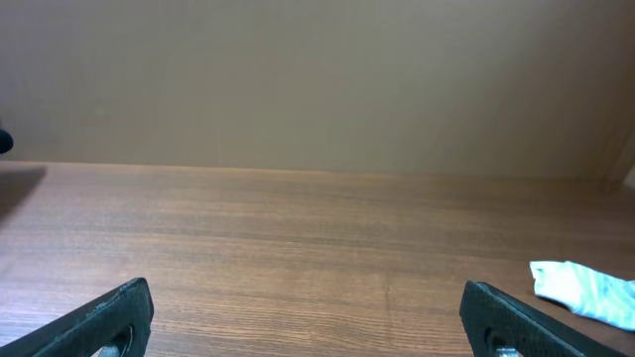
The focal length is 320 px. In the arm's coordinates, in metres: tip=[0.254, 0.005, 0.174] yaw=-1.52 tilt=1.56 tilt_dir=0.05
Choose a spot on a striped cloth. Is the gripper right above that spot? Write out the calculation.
Striped cloth: pixel (596, 294)
Spot straight below the gripper: below the picture
Offset right in the picture ≈ 0.292 m
Offset up in the picture ≈ 0.175 m
Picture right, in the arm's axes = (cos(yaw), sin(yaw)) = (cos(-1.52), sin(-1.52)) = (0.051, -0.999)
Picture up, in the arm's axes = (-sin(yaw), cos(yaw)) = (0.999, 0.051)
Move = offset right * picture right + offset up * picture up = 0.292 * (0.051, -0.999) + 0.175 * (0.999, 0.051) = (0.190, -0.283) m
Goal = tip + move = (0.254, 0.005) + (0.190, -0.283) = (0.444, -0.278) m
Distance to move = sqrt(0.190^2 + (-0.283)^2) = 0.341 m
Lined up (within 0.02 m)? 0.341 >= 0.02, so no
